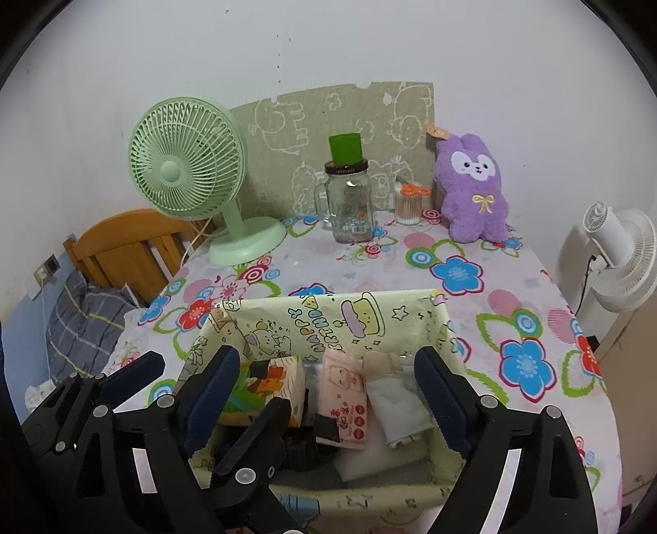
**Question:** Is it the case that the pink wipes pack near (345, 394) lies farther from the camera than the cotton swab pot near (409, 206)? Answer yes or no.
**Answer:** no

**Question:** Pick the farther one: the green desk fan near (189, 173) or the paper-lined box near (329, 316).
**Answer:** green desk fan

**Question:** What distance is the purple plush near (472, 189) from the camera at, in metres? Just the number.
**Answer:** 0.362

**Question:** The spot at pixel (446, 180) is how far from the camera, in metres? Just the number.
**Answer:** 0.393

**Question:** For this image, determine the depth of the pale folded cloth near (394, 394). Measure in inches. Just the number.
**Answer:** 6.9

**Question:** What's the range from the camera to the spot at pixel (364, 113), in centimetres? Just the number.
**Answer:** 41.7

